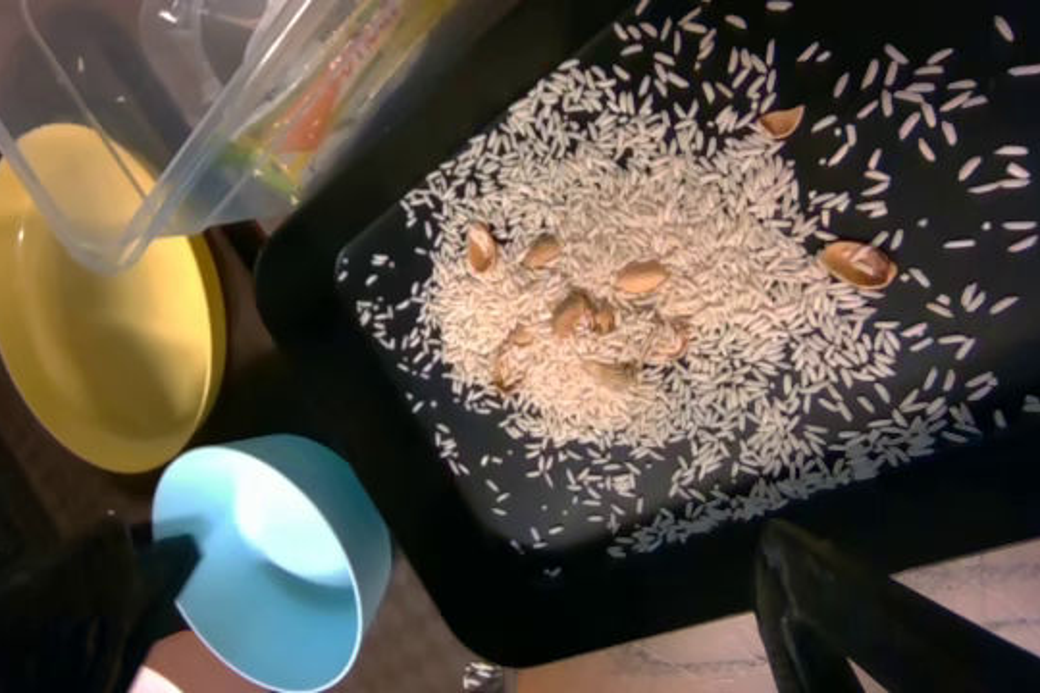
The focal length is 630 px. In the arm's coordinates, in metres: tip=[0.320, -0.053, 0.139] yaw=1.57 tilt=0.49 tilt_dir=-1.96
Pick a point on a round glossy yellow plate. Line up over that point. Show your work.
Round glossy yellow plate: pixel (108, 339)
Where the gripper would land: (621, 353)
Error right in the image: about -0.282 m
Error up in the image: about -0.028 m (measured parallel to the ground, though from here the point appears above the landing spot)
Image right, in the arm's axes = (cos(yaw), sin(yaw)) = (cos(1.57), sin(1.57)) = (0.001, 1.000)
Image up, in the arm's axes = (-sin(yaw), cos(yaw)) = (-1.000, 0.001)
Move = error right * image right + error up * image up = -0.282 * (0.001, 1.000) + (-0.028) * (-1.000, 0.001) = (0.028, -0.282) m
Target = tip + move = (0.320, -0.053) + (0.028, -0.282) = (0.348, -0.335) m
Length of the move = sqrt(0.028^2 + (-0.282)^2) = 0.283 m
Lined up before moving (within 0.02 m)? 0.283 >= 0.02, so no
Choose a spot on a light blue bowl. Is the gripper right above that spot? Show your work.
Light blue bowl: pixel (268, 501)
Where the gripper would land: (621, 353)
Error right in the image: about -0.169 m
Error up in the image: about -0.100 m
Image right, in the arm's axes = (cos(yaw), sin(yaw)) = (cos(1.57), sin(1.57)) = (0.001, 1.000)
Image up, in the arm's axes = (-sin(yaw), cos(yaw)) = (-1.000, 0.001)
Move = error right * image right + error up * image up = -0.169 * (0.001, 1.000) + (-0.100) * (-1.000, 0.001) = (0.100, -0.169) m
Target = tip + move = (0.320, -0.053) + (0.100, -0.169) = (0.420, -0.222) m
Length of the move = sqrt(0.100^2 + (-0.169)^2) = 0.196 m
Lined up (within 0.02 m)? 0.196 >= 0.02, so no
